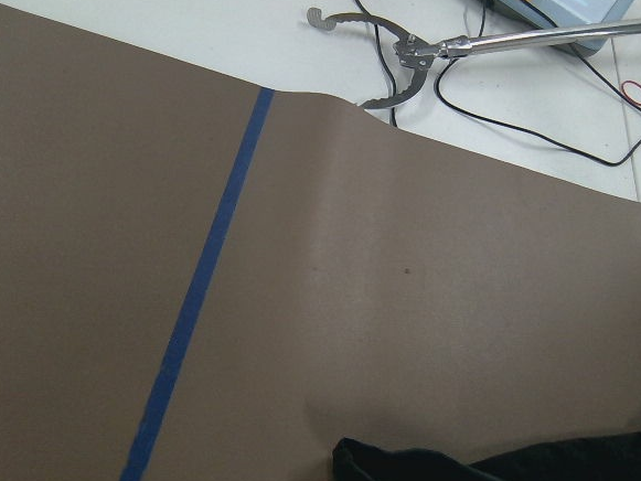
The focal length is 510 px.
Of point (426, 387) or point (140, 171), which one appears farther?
point (140, 171)

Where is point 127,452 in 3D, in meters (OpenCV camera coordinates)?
(-0.092, 0.101, 0.245)

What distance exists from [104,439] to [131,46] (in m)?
0.262

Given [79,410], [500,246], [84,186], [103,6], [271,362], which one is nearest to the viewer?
[79,410]

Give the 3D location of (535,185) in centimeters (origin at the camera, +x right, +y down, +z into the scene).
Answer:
(16.3, -4.1, 38.6)

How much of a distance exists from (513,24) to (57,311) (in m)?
0.631

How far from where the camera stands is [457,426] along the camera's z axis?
11.25 inches

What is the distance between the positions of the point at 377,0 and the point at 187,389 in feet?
1.741

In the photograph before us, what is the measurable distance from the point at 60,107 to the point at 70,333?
151 millimetres

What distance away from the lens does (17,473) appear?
0.757 feet

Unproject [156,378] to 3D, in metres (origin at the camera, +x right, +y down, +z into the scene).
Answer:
(-0.084, 0.071, 0.263)

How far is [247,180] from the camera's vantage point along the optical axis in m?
0.332

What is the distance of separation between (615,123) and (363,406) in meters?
0.528

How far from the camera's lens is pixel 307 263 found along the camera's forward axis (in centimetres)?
31.3

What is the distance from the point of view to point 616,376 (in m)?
0.323

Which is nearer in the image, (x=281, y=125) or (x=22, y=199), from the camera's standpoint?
(x=22, y=199)

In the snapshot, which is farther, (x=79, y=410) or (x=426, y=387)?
(x=426, y=387)

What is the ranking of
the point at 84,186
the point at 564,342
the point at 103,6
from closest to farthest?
the point at 84,186
the point at 564,342
the point at 103,6

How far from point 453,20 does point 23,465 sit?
628mm

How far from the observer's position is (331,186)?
0.344 meters

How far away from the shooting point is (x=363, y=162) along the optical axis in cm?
36.0

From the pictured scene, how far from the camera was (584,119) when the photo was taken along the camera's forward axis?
0.606 meters

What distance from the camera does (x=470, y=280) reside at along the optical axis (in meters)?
0.334
